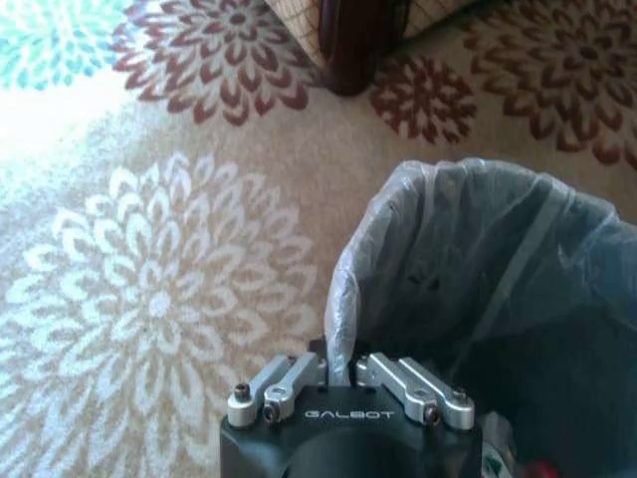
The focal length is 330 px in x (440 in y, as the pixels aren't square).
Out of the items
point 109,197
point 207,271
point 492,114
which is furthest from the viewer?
point 492,114

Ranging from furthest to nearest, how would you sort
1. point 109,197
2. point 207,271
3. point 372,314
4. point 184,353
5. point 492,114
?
point 492,114 > point 109,197 > point 207,271 > point 184,353 > point 372,314

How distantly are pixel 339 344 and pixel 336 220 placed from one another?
0.366 meters

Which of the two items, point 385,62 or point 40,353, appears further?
point 385,62

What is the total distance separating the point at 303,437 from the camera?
0.369 feet

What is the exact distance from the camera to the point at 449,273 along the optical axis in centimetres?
22.9

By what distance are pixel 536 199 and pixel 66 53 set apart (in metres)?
0.923

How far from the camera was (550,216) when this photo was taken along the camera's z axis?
0.671 feet

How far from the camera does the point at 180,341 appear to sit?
438 millimetres

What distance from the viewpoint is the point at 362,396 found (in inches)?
5.12

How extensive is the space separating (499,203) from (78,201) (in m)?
0.625

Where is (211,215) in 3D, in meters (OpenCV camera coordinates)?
(-0.183, -0.029, 0.528)

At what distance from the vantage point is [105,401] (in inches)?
15.96

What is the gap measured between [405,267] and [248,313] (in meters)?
0.289

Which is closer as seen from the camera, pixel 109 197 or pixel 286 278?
pixel 286 278

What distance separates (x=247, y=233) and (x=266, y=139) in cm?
16.0

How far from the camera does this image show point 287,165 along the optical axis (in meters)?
0.574

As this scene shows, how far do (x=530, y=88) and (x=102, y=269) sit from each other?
849mm

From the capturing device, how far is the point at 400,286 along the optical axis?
0.223 m

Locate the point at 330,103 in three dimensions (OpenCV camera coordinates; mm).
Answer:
(16, -206, 649)

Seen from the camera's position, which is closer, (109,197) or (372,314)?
(372,314)

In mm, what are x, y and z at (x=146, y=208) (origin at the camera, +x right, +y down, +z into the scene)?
(-294, -39, 536)

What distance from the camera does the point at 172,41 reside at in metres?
0.738
